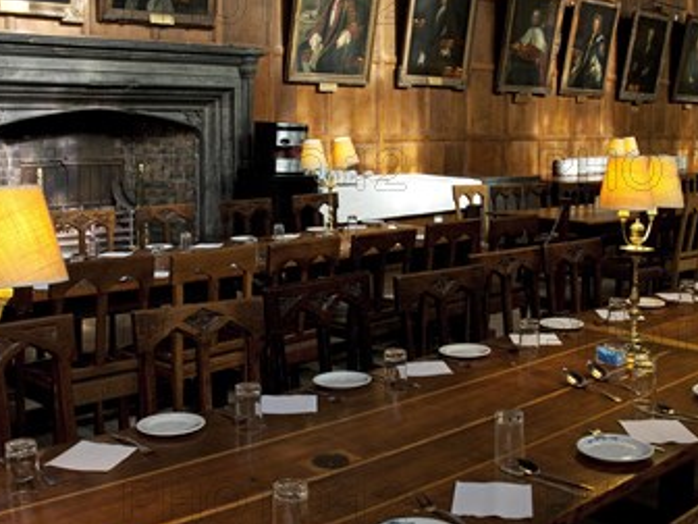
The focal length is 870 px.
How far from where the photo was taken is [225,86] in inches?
309

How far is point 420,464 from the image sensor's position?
219 cm

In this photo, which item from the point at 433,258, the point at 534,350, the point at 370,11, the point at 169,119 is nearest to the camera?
the point at 534,350

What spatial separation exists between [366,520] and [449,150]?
8.90 m

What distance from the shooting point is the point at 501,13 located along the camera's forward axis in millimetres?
10882

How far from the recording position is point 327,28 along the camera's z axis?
884cm

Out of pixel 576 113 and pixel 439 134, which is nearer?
pixel 439 134

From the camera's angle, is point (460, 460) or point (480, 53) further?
point (480, 53)

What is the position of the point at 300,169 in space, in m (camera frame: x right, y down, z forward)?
(-0.45, -0.84, 7.90)

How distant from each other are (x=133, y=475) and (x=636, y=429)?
135 cm

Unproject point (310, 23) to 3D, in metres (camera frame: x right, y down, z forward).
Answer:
(-0.39, -2.39, 8.71)

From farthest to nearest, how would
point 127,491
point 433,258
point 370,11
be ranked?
point 370,11 > point 433,258 > point 127,491

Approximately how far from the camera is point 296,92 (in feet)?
29.0

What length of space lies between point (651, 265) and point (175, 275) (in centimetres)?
468

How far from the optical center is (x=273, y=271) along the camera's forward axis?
168 inches

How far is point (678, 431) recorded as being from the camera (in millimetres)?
2436

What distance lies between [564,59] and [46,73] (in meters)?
7.62

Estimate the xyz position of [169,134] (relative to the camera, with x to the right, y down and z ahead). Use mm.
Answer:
(-1672, -1189, 8050)

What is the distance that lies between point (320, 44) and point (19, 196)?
738 centimetres

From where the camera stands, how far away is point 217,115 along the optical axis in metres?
7.94

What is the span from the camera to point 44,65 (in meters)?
6.69

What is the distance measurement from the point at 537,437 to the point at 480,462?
26cm

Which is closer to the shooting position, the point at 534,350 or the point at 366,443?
the point at 366,443
